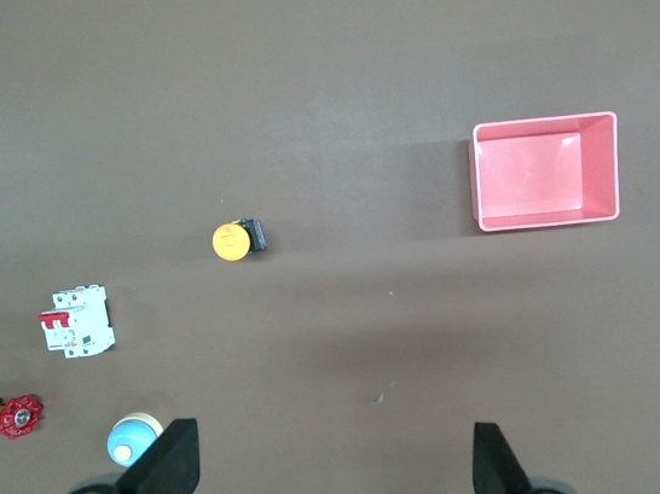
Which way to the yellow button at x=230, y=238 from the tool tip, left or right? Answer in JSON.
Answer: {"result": "left"}
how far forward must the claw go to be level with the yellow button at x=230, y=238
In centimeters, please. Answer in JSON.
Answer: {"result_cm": 32.7}
